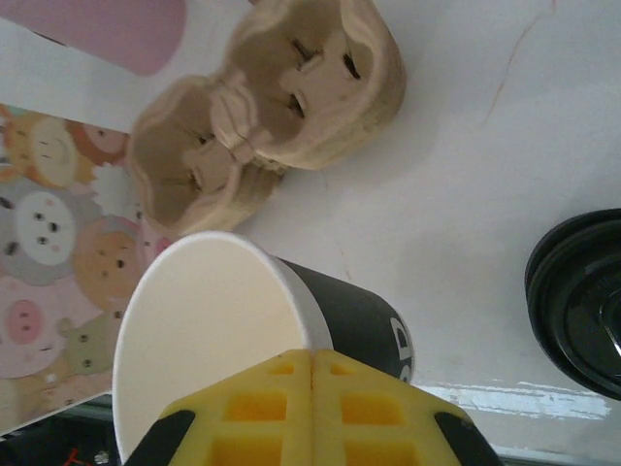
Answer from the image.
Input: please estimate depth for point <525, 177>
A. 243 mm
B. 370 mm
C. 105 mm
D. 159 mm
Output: A.
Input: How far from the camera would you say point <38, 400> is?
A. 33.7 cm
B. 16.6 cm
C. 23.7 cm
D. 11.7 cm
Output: C.
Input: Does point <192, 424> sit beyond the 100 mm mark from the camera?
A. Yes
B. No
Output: B.
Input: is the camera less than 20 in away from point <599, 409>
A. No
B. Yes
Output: B.
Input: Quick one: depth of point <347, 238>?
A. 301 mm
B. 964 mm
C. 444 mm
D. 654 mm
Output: A.
